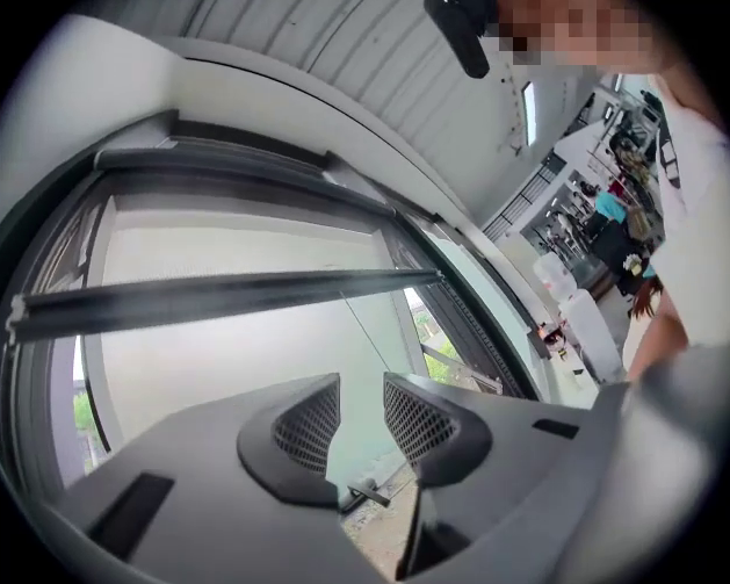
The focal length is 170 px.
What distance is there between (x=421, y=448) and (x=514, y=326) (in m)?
1.864

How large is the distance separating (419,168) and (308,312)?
1.847 m

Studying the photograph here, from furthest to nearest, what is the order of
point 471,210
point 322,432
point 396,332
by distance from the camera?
point 471,210 → point 396,332 → point 322,432

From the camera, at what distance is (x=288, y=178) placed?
33.7cm

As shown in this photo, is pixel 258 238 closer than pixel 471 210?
Yes

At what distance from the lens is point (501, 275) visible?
2.377 metres

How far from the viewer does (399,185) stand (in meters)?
1.483

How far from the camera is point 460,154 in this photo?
1.726 m

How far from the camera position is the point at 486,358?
442mm

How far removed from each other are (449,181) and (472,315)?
246.2 centimetres

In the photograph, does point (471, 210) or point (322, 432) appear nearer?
point (322, 432)

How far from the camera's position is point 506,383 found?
0.394 metres

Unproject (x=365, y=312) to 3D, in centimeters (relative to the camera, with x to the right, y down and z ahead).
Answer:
(0.0, 6.4, 53.3)

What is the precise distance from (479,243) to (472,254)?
1.045 metres

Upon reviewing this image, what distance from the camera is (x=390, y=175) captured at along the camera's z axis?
1.345 m

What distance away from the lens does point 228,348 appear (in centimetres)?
26.5

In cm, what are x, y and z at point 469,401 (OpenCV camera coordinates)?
(4.7, 4.9, 6.5)

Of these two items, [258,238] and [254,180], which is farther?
[258,238]

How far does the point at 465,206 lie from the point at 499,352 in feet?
11.042

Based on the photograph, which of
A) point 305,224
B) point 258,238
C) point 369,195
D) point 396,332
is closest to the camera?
point 258,238

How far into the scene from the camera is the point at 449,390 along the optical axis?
0.077 meters

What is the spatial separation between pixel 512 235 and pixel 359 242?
287.4 centimetres

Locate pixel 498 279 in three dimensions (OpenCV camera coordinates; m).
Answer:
(1.567, -0.148, 1.772)
